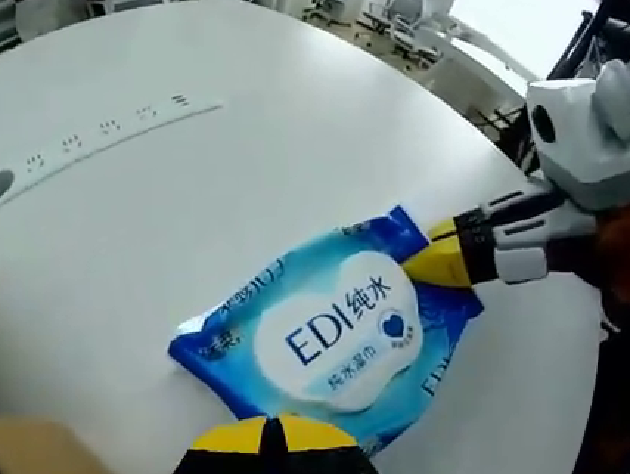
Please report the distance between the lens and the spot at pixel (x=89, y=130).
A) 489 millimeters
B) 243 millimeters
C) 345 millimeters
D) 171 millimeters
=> B) 243 millimeters
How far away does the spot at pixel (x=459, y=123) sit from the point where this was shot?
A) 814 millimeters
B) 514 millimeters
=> B) 514 millimeters
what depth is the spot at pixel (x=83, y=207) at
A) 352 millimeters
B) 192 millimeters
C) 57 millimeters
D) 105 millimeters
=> B) 192 millimeters
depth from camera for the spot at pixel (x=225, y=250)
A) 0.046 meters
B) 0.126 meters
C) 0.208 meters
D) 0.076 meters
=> C) 0.208 meters
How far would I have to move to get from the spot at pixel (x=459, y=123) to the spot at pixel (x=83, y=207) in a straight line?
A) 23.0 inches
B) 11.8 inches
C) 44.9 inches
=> A) 23.0 inches
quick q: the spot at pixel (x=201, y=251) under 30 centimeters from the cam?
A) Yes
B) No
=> A) Yes
